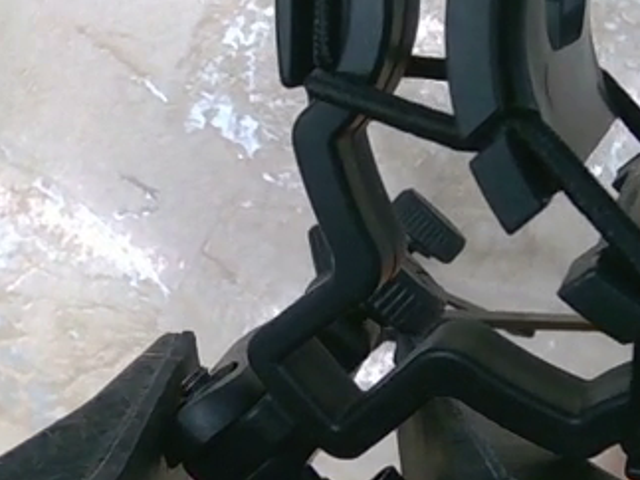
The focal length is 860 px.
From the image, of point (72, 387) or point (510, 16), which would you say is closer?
point (510, 16)

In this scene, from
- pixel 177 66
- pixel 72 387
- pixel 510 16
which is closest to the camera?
pixel 510 16

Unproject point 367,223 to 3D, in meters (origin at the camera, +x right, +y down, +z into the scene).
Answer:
(0.006, -0.002, 0.102)

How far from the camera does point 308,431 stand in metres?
0.110

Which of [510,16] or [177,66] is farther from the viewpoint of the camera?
[177,66]

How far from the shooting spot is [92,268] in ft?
1.104

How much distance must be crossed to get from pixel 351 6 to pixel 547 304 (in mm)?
227

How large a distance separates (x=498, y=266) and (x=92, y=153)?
0.159m

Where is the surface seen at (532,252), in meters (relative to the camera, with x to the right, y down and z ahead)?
(0.074, 0.005, 0.303)

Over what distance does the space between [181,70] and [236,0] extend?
0.107 feet

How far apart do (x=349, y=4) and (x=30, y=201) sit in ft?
0.884

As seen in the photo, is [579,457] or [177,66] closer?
[579,457]

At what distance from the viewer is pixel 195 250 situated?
0.327 metres

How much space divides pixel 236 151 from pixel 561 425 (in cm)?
23.8

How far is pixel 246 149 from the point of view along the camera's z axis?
0.319m

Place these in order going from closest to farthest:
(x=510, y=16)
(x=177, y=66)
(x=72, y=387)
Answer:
(x=510, y=16) < (x=177, y=66) < (x=72, y=387)

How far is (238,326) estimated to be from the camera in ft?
1.074

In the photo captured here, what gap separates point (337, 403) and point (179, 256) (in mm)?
228

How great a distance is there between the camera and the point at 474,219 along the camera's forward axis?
30.6cm

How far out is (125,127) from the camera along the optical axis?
327 mm

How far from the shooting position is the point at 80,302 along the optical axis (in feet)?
1.113

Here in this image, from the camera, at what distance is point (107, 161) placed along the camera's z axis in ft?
1.082

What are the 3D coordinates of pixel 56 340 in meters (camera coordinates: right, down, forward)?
(-0.106, 0.040, 0.343)
